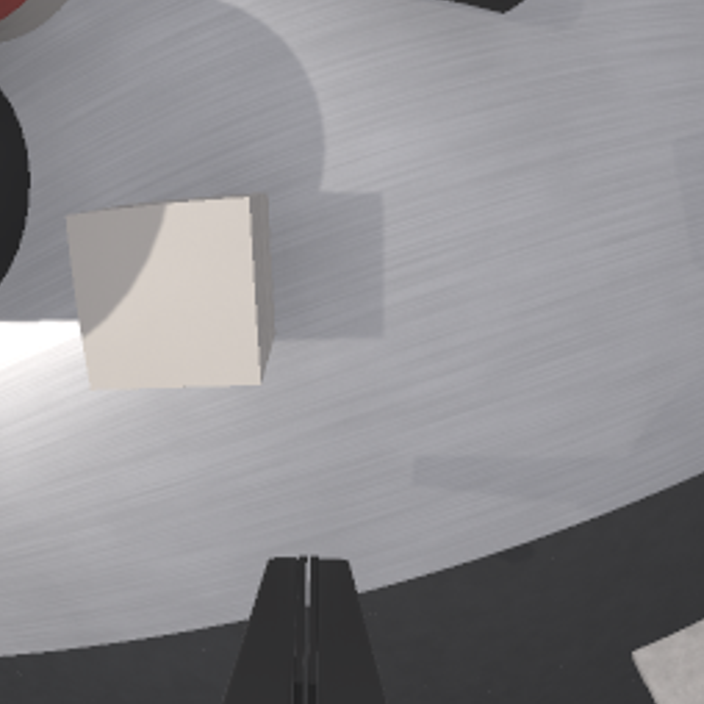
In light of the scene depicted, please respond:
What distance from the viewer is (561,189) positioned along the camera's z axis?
0.424 ft

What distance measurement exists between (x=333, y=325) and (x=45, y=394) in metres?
0.084

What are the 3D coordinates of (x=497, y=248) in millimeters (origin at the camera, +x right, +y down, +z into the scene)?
(36, -26, 133)

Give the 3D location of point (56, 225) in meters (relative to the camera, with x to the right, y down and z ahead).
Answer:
(-0.075, -0.034, 0.124)

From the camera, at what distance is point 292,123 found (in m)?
0.121

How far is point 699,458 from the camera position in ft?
0.514

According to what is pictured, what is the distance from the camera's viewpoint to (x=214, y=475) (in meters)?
0.148

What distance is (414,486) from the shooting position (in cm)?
15.3

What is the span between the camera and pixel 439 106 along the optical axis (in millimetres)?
122

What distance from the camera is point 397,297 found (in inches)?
5.35

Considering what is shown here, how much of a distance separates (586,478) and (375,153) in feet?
0.366

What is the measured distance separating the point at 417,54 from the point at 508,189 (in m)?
0.040

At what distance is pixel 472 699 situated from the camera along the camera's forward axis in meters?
1.350
